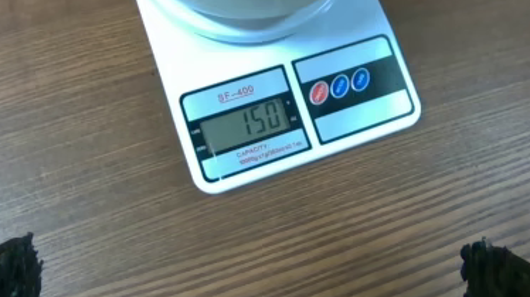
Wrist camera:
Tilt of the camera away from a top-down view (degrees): 13 degrees
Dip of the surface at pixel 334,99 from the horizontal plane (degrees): 8 degrees
